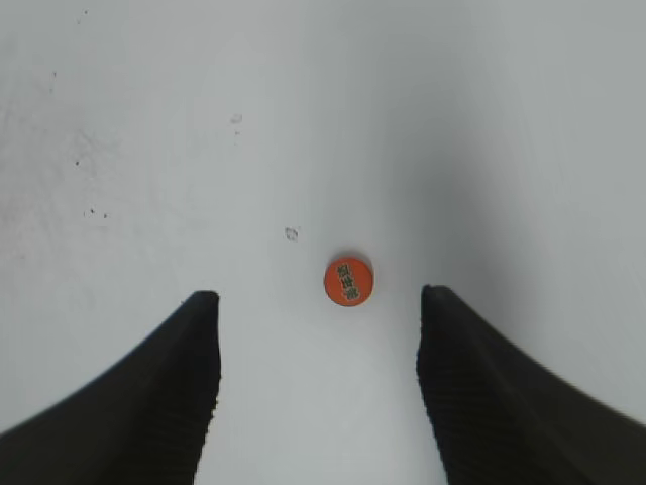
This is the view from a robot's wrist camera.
From the image, the width of the cap is estimated at 28 mm.
